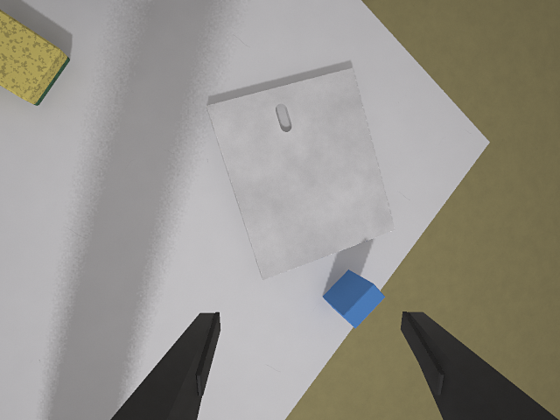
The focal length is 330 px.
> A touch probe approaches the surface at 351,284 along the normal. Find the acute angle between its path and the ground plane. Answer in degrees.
0
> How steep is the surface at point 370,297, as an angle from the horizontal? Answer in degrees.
0
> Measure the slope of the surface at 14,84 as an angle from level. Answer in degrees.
0
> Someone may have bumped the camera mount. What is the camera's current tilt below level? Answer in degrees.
76
